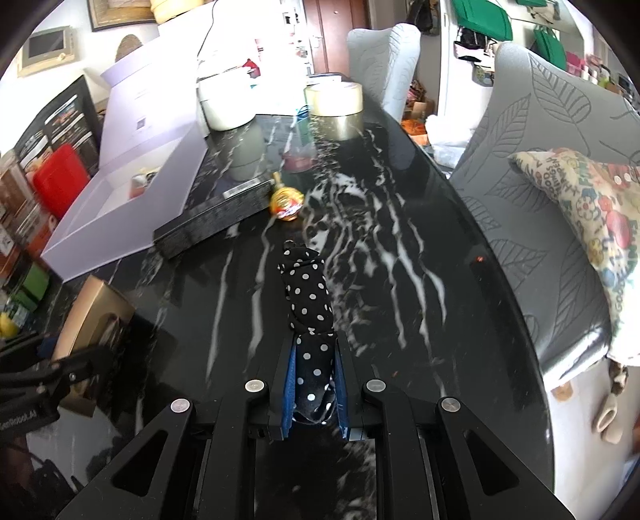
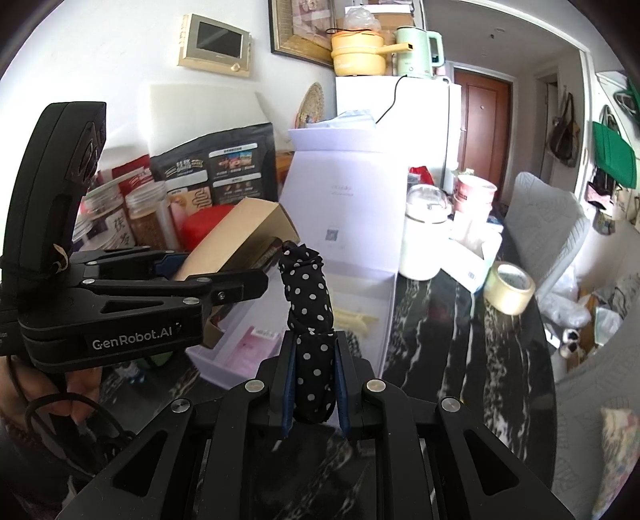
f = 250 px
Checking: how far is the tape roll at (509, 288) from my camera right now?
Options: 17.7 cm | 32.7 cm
32.7 cm

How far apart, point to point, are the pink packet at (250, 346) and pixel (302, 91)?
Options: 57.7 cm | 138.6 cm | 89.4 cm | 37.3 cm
89.4 cm

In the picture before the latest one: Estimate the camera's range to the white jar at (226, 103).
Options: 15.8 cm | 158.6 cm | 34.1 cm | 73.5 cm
34.1 cm

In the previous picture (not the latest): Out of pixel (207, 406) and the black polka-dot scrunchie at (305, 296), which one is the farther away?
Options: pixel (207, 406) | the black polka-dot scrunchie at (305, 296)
the black polka-dot scrunchie at (305, 296)

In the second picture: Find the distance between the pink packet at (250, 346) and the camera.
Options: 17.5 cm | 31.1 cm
31.1 cm

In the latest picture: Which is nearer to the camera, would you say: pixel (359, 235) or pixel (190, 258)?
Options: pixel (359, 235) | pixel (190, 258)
pixel (190, 258)

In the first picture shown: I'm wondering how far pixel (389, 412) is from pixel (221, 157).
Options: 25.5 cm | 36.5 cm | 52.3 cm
36.5 cm

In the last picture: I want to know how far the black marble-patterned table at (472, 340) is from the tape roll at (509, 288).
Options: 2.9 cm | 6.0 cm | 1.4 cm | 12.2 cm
12.2 cm

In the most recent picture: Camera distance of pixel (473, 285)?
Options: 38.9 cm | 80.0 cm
38.9 cm

